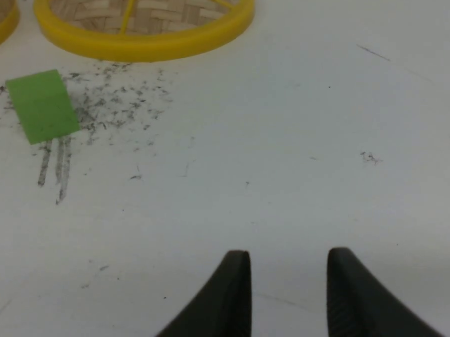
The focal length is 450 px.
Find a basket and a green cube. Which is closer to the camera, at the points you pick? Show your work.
Basket: pixel (126, 20), depth ≈ 42.3 cm
Green cube: pixel (39, 97), depth ≈ 31.1 cm
Depths: 31.1 < 42.3
Closer to the camera: green cube
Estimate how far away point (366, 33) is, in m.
0.477
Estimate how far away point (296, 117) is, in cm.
36.5
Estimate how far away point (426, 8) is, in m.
0.530
